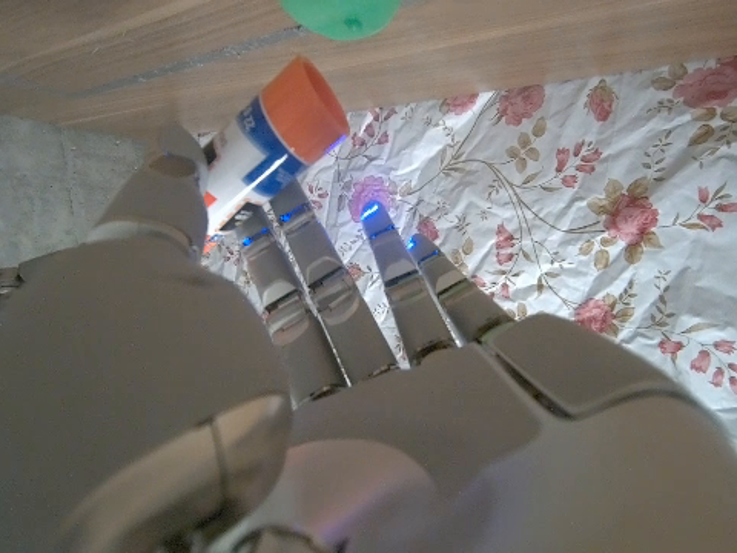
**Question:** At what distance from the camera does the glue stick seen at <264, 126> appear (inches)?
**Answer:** 4.4 in

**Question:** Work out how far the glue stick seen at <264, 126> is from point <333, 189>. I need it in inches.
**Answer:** 21.4 in

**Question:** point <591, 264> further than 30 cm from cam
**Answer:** yes

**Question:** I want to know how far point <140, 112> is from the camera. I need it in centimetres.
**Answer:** 60.6 cm

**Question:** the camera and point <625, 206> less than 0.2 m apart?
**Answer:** no

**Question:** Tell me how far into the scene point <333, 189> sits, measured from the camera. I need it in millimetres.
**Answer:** 644 mm

